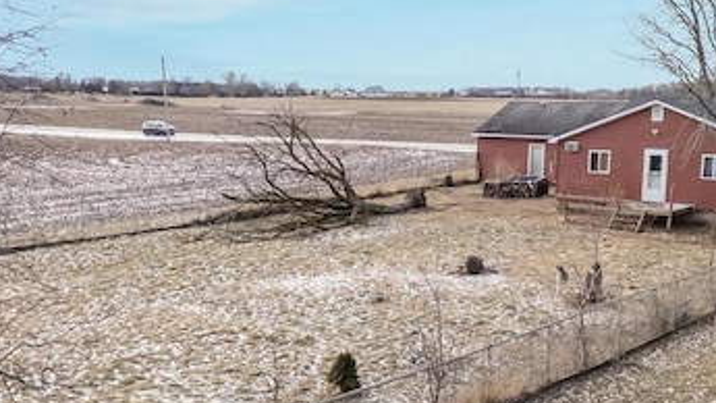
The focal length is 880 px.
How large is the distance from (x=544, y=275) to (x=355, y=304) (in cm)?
550

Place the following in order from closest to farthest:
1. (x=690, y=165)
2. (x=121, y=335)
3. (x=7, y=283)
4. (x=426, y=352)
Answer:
(x=426, y=352) → (x=121, y=335) → (x=7, y=283) → (x=690, y=165)

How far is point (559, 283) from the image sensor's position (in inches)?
792

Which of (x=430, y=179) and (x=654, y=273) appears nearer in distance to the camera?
(x=654, y=273)

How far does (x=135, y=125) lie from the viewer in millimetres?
76972

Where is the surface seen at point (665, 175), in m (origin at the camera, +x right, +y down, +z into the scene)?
(10.62, -0.88, 30.63)

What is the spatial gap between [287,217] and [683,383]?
17258 mm

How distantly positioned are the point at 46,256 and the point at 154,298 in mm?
5473

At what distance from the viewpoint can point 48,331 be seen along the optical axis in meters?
15.8

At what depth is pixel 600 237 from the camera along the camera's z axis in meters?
27.0

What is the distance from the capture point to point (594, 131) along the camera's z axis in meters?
32.2

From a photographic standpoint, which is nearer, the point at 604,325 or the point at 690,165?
the point at 604,325

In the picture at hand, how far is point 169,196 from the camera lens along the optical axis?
3553 cm

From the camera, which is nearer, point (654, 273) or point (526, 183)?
point (654, 273)

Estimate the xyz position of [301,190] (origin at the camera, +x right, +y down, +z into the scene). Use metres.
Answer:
(-2.25, -0.44, 35.43)

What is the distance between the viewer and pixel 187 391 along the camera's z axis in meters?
12.7

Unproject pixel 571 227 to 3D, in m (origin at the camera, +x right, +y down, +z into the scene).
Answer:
(6.92, 0.85, 28.62)

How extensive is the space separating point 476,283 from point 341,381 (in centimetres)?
815

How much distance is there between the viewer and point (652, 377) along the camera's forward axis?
14143 mm

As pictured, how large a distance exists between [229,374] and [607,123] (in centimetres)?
2200

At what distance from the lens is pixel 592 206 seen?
98.6ft

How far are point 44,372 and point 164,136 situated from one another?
171 feet

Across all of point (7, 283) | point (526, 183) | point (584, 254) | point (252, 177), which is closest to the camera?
point (7, 283)
